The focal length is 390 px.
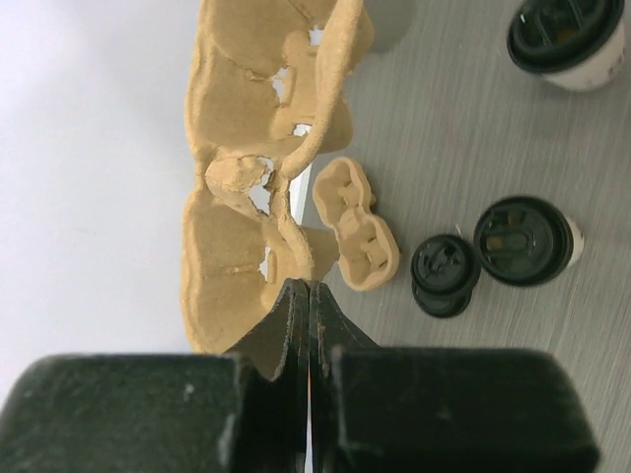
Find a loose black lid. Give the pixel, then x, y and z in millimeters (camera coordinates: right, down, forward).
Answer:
[444,274], at (165, 46, 501)

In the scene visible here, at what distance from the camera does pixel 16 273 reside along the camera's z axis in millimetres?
523

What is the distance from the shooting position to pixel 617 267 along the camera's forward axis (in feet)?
1.319

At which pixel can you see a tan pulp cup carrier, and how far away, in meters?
(246,167), 0.160 meters

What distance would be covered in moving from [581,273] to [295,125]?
1.280ft

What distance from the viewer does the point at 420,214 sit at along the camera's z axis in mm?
576

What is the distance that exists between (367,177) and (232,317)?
0.476 meters

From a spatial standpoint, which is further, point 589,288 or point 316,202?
point 316,202

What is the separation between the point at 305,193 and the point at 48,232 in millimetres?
433

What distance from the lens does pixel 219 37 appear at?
18.4cm

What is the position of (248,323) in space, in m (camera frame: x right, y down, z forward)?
(-0.039, 0.049, 0.221)

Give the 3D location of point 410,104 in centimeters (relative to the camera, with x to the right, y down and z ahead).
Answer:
(14.4, -20.5, 59.1)

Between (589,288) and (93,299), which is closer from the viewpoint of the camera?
(589,288)

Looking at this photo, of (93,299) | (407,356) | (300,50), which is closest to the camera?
(407,356)

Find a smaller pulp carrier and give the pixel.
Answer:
(358, 224)

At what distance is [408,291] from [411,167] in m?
0.189

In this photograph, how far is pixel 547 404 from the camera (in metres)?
0.031

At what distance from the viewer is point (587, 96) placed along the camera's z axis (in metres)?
0.423

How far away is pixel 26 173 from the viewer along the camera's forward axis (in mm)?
503

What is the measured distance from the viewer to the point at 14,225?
50.9cm
